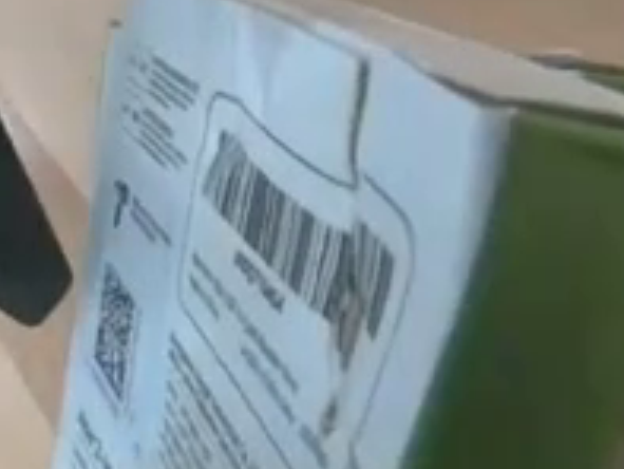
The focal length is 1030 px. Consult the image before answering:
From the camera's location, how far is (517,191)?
0.053 m

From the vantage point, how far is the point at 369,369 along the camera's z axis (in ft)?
0.201

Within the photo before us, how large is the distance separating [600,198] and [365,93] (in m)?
0.016

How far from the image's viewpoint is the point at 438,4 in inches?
4.85

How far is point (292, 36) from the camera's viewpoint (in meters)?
0.073

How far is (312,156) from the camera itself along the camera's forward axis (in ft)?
0.230

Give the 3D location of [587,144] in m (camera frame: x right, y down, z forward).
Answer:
(0.013, -0.004, 0.053)

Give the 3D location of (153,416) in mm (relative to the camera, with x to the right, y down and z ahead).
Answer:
(-15, 17, 96)

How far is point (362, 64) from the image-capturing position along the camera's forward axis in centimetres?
6.4

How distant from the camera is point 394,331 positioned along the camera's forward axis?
2.33 inches

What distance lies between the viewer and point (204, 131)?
8.8 centimetres

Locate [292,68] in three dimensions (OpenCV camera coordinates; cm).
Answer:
(-0.2, -1.1, 7.3)

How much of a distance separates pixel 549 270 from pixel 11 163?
9.6 cm

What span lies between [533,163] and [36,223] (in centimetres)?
9.6

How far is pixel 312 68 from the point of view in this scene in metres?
0.071
